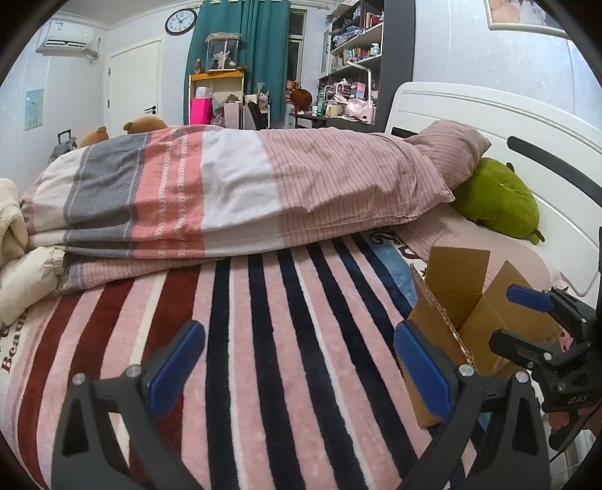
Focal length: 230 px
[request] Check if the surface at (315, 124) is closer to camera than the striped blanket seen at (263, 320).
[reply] no
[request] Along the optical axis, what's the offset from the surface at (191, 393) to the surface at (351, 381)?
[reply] The front-to-back separation from the surface at (191, 393) back to the surface at (351, 381) is 4.2 centimetres.
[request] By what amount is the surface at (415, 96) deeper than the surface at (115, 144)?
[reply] The extra depth of the surface at (415, 96) over the surface at (115, 144) is 56.4 centimetres.
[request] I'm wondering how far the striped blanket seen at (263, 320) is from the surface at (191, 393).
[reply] The 3D distance between the surface at (191, 393) and the striped blanket seen at (263, 320) comes to 16.8 centimetres.
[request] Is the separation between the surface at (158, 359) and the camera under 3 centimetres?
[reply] no
